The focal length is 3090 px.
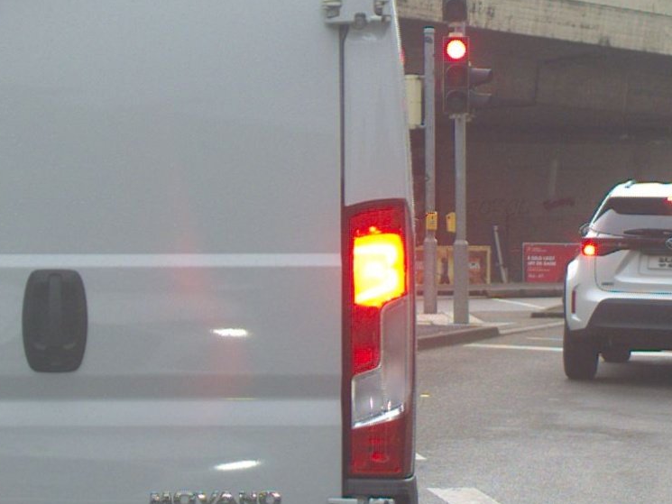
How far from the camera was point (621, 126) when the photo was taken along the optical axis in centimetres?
7289

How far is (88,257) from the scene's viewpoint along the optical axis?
6671 millimetres

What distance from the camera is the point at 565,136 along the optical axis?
238 feet

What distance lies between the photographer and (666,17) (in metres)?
61.7

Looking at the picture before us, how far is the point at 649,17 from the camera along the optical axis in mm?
61199

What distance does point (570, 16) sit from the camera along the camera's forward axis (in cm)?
5853

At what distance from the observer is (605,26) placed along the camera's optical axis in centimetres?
5994

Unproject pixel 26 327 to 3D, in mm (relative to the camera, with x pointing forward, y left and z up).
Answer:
(6644, 667, -163)

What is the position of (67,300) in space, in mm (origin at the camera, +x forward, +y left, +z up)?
(6687, 583, -105)

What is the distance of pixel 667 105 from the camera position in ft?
221

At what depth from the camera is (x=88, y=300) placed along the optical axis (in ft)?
21.9
